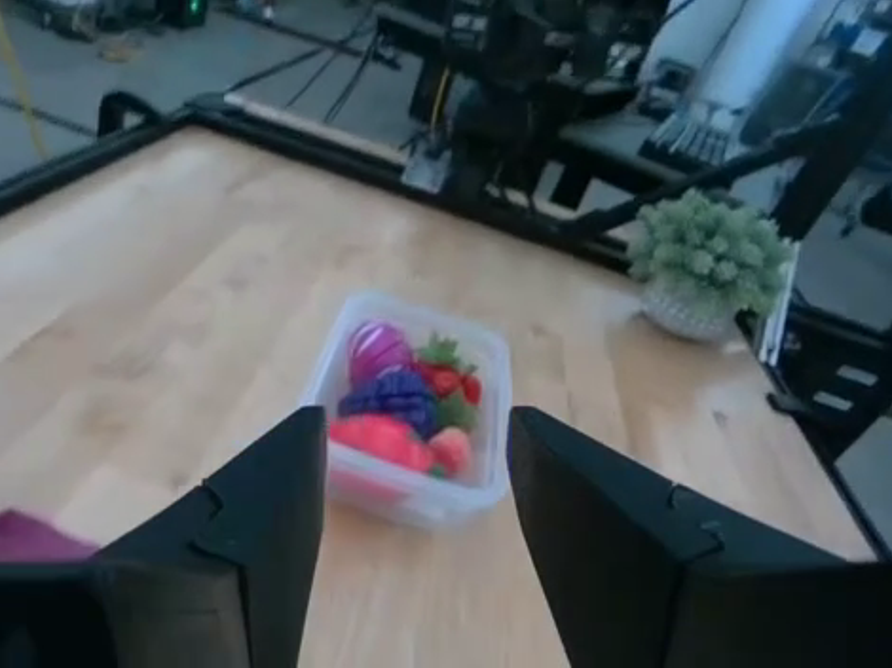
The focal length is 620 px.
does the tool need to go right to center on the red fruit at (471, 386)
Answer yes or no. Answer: Yes
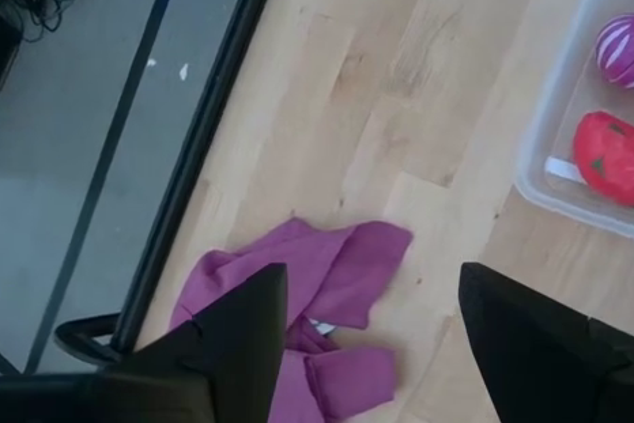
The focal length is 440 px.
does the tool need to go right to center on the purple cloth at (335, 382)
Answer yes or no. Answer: No
